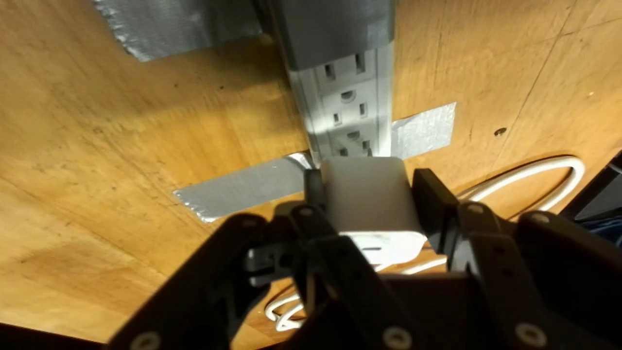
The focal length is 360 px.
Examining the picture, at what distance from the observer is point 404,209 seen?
0.522 feet

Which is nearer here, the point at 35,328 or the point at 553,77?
the point at 553,77

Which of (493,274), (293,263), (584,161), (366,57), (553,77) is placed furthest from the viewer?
(584,161)

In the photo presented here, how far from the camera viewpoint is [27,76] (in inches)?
5.69

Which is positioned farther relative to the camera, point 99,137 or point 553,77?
point 553,77

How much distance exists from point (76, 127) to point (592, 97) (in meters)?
0.330

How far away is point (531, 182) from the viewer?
354 millimetres

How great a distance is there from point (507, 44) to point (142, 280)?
33.4 centimetres

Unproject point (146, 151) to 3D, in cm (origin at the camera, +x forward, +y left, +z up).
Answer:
(19.5, 9.0, 1.4)

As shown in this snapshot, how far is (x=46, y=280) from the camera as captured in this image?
0.282m

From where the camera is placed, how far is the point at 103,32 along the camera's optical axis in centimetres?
13.7

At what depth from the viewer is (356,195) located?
163mm

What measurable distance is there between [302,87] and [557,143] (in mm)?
265

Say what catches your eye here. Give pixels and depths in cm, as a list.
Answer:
- block (368, 201): 16.1 cm

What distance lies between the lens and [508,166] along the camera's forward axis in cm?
31.6

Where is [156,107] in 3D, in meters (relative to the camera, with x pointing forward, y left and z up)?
(0.172, 0.075, 0.034)

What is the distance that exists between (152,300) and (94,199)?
0.537 ft

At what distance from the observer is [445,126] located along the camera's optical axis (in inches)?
9.59
